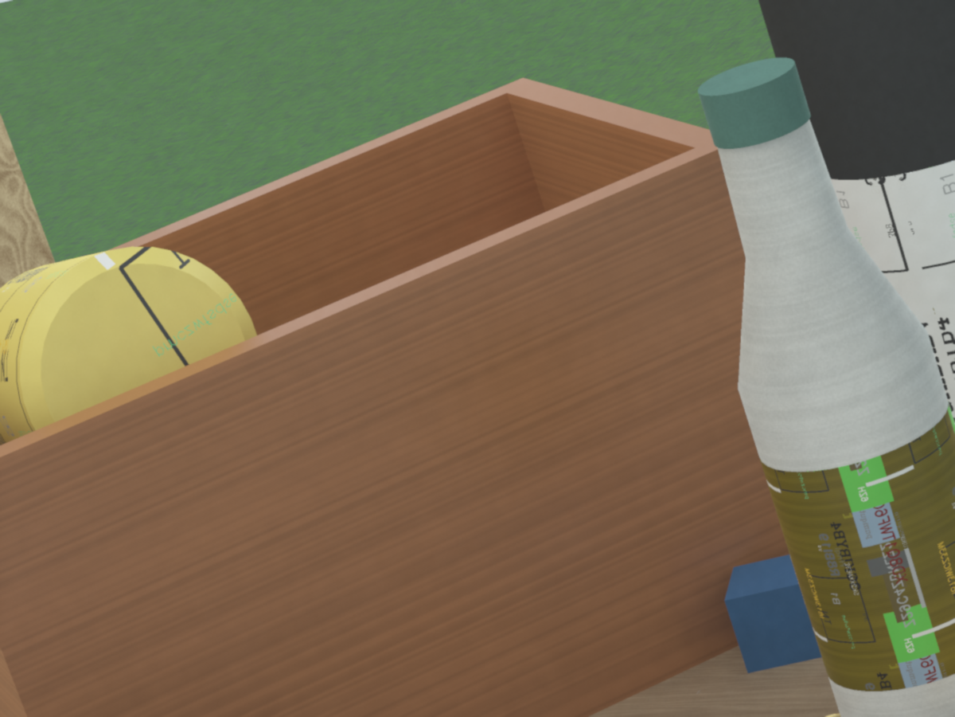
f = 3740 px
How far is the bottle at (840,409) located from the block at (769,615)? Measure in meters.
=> 0.2 m
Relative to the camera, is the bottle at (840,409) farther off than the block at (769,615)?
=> no
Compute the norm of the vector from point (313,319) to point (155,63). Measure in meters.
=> 5.0 m
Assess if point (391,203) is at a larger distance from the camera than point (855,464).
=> yes
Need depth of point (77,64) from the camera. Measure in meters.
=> 6.4 m
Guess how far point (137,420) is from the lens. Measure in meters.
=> 1.2 m
